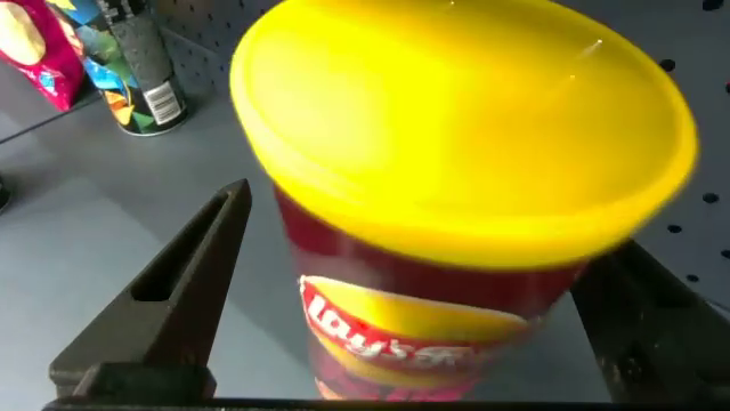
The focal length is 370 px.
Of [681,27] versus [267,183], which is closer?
[681,27]

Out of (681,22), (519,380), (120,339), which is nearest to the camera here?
(120,339)

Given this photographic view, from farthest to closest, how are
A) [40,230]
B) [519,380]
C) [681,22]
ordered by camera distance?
[40,230] > [519,380] > [681,22]

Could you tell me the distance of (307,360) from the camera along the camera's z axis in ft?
0.753

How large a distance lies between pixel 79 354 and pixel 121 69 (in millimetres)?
304

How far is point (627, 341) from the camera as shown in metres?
0.081

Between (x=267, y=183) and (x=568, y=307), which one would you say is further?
(x=267, y=183)

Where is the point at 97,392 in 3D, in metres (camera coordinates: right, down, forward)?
(-0.043, 0.029, 0.060)

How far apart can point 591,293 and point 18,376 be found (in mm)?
294

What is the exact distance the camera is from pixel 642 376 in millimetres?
75

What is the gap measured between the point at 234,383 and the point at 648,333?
0.211 meters

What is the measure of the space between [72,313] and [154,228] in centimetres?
7.5

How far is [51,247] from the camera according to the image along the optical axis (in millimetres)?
272

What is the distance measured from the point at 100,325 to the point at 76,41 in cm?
30.8

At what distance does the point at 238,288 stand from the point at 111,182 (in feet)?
0.525

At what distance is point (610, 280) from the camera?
0.088 metres

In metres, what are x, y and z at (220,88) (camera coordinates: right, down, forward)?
(-0.152, -0.127, 0.391)

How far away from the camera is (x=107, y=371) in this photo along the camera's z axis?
0.206ft

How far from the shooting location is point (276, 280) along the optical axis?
0.265 meters

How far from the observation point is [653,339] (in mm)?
73

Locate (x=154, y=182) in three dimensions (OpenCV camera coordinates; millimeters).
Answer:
(-180, -23, 317)

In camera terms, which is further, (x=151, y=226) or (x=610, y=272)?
(x=151, y=226)

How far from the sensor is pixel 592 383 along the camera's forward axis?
0.230 meters
